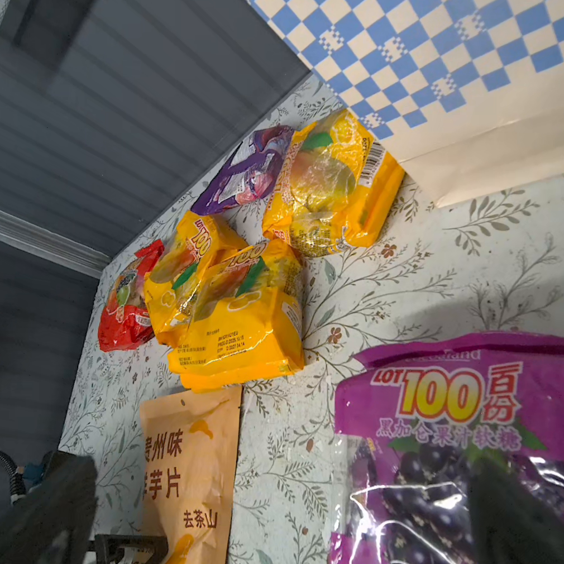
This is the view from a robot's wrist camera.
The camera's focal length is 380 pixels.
Question: Would a coin placed midway between the yellow-orange packet near column 190, row 423 and the yellow packet near column 339, row 179 be on the left of the yellow packet near column 339, row 179 in the photo?
a. no
b. yes
Answer: b. yes

Question: Coming at the yellow packet near column 339, row 179 from the side nearest the gripper: is that from the right or left in the image?
a. right
b. left
Answer: b. left

